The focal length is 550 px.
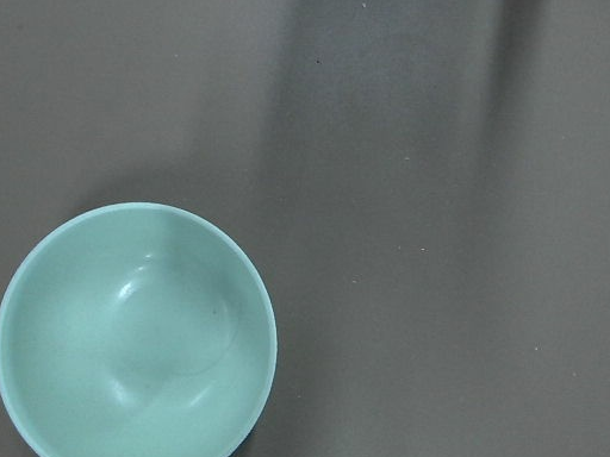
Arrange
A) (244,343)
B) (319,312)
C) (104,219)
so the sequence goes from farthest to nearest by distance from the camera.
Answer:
(319,312) → (244,343) → (104,219)

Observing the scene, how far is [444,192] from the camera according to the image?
0.321 m

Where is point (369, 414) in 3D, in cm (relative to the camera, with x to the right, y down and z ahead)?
(3.6, 10.3, 31.1)

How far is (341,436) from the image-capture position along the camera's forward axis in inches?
12.19

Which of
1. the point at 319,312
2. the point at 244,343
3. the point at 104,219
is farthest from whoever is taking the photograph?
the point at 319,312

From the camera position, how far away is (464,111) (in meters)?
0.325

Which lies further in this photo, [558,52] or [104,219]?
[558,52]

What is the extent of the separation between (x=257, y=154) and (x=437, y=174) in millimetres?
105

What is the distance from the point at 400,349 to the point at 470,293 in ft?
0.165

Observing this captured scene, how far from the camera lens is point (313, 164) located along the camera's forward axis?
12.62 inches

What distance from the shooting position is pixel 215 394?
11.60 inches

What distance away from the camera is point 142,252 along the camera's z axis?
299 mm

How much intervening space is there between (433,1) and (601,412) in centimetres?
25.3

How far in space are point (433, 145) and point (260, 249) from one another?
0.117 metres

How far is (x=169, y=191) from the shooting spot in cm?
31.7

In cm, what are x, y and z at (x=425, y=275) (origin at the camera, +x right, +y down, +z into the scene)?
(6.8, 2.7, 31.7)

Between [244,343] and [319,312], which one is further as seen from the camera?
[319,312]

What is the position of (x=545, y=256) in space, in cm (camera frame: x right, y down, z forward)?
(13.6, 1.6, 31.9)

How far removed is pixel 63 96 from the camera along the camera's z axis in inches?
12.59

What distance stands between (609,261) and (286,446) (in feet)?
0.687

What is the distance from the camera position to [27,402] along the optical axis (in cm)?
26.3

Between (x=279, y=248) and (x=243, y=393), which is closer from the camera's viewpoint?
(x=243, y=393)

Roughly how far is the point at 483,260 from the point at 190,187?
17.3cm
